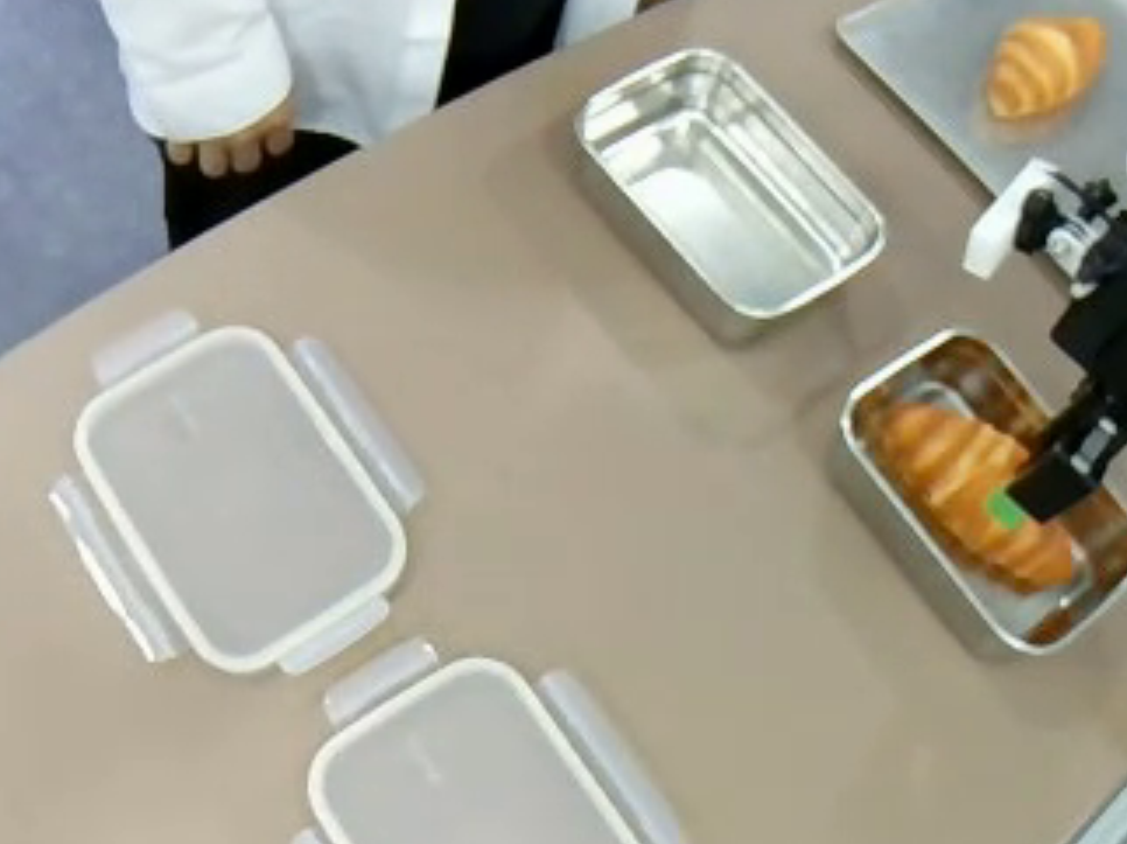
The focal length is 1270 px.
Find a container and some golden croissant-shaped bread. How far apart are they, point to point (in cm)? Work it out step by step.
Container: at (754, 229), depth: about 79.7 cm
Golden croissant-shaped bread: at (1048, 57), depth: about 85.8 cm
Difference in the image plane: about 27.6 cm
Depth difference = 85.8 - 79.7 = 6.1 cm
Total distance = sqrt(difference in the image plane^2 + depth difference^2) = sqrt(27.6^2 + 6.1^2) = 28.3 cm
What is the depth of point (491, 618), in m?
0.679
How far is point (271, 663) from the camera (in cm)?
63.7
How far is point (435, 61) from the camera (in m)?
0.748
